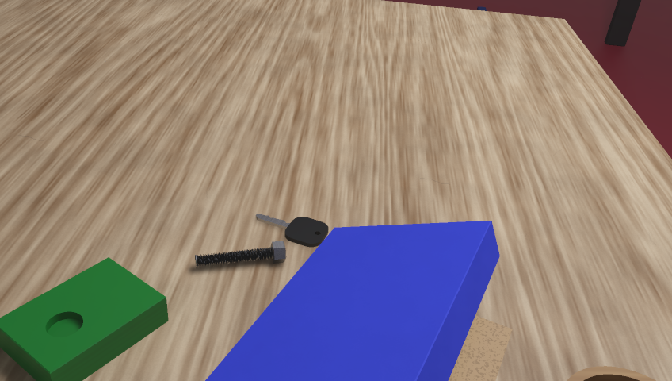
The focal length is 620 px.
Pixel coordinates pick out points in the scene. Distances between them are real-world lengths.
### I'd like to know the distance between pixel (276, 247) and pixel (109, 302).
108mm

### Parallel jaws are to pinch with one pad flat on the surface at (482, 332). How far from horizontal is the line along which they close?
90 degrees

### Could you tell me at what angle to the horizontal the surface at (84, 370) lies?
90 degrees

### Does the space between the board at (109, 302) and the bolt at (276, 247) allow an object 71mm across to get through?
No

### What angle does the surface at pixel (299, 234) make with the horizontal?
0 degrees

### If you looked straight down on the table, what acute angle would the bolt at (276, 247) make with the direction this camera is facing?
72 degrees

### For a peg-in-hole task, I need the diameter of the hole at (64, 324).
18mm

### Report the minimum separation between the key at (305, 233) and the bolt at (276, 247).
14mm

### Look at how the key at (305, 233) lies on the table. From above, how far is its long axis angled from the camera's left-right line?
22 degrees

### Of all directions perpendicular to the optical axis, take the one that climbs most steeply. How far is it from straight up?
33 degrees

